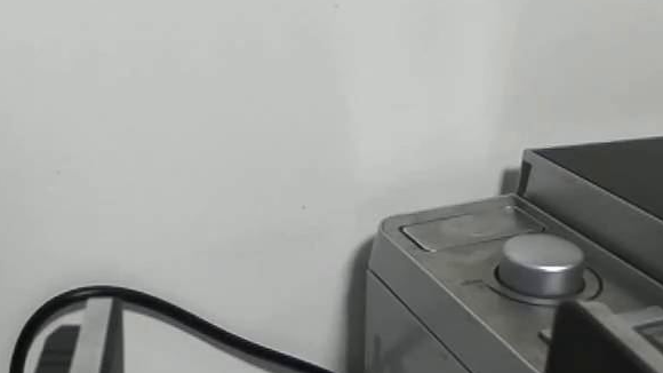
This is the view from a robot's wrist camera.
What's the z-distance of point <158, 220> from the camera?
1) 67.1 cm
2) 18.6 cm
3) 35.3 cm
3) 35.3 cm
Ranking point <295, 135> and point <47, 58> by distance from the camera, which comes out farther?
1) point <295, 135>
2) point <47, 58>
1) point <295, 135>
Work out how far the knob at <543, 263> is from the camera's viewpoint.
1) 72.5 cm
2) 108.6 cm
3) 32.3 cm
4) 48.4 cm
3) 32.3 cm
Which lies at the greater depth: point <278, 85> or point <288, 342>?
1) point <278, 85>
2) point <288, 342>
2) point <288, 342>
